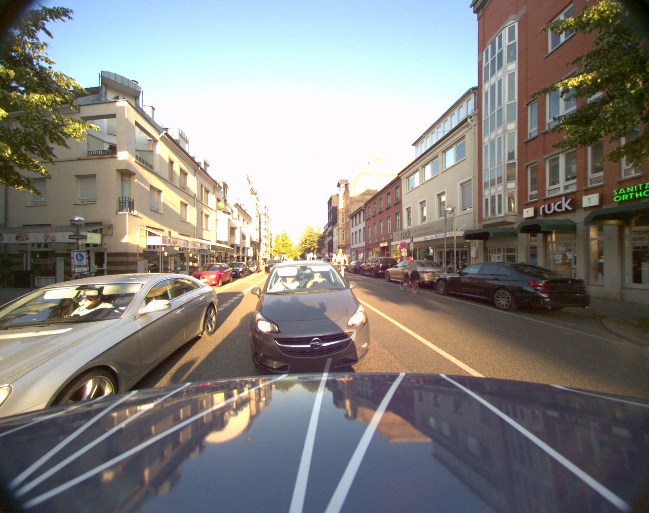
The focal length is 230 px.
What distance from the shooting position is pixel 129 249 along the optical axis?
12.9 meters

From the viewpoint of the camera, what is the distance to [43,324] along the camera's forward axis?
3.15 meters

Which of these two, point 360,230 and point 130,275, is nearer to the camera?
point 130,275

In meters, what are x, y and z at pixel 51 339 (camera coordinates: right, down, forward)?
(-2.90, 0.85, 2.42)

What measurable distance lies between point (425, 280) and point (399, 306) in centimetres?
421

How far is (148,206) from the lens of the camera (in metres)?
14.8

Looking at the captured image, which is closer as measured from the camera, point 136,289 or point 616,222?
point 136,289

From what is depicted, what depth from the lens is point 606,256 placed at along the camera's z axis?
7.76 metres

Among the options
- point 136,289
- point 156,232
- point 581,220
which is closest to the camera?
point 136,289

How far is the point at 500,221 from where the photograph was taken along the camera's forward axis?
11.4 m

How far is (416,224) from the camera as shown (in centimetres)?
2006

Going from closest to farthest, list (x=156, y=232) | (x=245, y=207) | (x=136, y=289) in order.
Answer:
(x=136, y=289)
(x=156, y=232)
(x=245, y=207)

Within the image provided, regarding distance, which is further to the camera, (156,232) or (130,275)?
(156,232)

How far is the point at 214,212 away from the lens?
2636 cm

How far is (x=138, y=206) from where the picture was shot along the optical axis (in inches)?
537

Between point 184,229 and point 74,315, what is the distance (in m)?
18.4

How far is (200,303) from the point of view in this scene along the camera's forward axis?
4.54m

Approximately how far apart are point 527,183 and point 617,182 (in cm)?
310

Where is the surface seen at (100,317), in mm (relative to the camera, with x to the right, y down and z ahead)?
(-3381, 870, 3420)

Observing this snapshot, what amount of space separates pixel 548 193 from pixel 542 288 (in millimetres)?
6510

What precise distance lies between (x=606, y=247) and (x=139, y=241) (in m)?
21.6

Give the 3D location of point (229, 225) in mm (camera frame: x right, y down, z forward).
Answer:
(-13790, -4808, 32655)

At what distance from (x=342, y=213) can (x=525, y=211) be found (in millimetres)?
38827
